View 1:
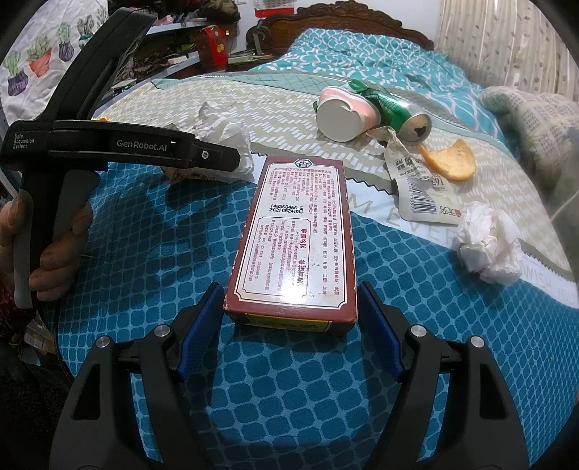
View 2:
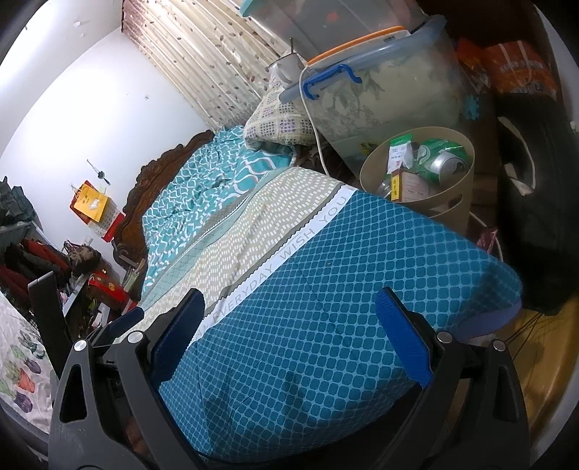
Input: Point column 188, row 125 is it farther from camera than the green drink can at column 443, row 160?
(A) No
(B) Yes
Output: B
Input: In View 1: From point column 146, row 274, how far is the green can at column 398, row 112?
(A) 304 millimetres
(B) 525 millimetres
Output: A
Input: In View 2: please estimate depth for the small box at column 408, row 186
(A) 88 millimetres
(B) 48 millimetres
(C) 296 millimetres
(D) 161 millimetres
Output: C
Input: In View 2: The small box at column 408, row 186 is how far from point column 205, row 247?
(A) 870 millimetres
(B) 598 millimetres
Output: B
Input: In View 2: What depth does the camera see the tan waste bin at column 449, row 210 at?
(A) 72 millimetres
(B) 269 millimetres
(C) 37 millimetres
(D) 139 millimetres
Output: B
